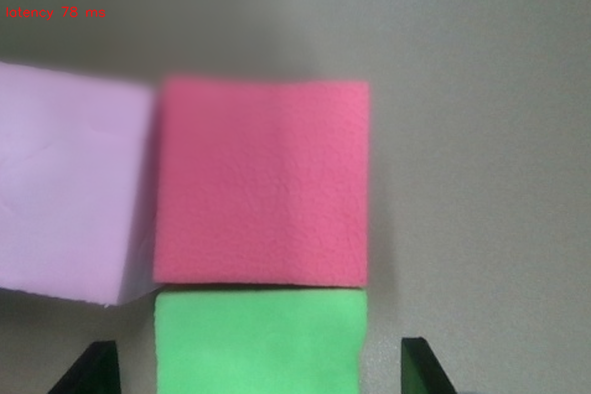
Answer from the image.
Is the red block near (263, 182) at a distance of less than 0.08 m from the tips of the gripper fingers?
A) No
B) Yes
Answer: B
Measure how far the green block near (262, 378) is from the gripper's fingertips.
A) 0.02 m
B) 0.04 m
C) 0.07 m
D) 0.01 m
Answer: B
